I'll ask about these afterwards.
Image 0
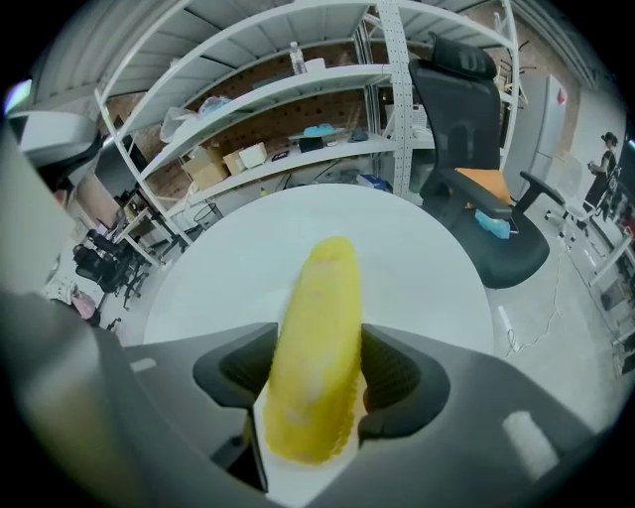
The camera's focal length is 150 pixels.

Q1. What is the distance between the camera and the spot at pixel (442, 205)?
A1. around 18.9 inches

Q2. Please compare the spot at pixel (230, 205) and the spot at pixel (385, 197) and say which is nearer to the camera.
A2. the spot at pixel (385, 197)

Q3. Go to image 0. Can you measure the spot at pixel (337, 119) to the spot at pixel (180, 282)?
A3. around 58.2 inches

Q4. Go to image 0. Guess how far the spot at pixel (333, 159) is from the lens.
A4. around 47.3 inches

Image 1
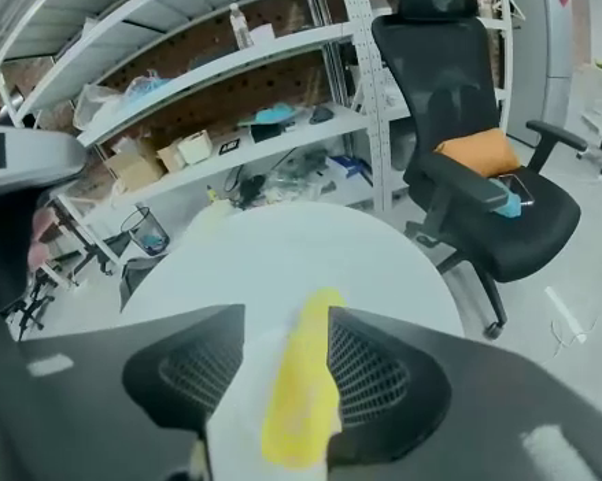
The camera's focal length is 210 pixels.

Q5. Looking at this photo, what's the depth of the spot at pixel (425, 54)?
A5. around 17.0 inches

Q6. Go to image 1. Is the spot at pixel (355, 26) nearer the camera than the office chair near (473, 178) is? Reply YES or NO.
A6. NO

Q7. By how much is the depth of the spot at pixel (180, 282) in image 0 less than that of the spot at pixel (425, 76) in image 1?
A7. 9.3 inches

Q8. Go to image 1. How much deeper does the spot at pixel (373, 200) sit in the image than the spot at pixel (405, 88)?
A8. around 26.2 inches

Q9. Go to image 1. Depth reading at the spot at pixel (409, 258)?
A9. around 10.4 inches

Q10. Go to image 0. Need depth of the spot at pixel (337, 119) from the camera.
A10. around 39.5 inches

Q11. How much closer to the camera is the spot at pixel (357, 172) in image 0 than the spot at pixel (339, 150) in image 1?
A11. 7.7 inches

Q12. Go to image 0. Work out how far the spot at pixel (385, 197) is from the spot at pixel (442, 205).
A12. around 18.0 inches

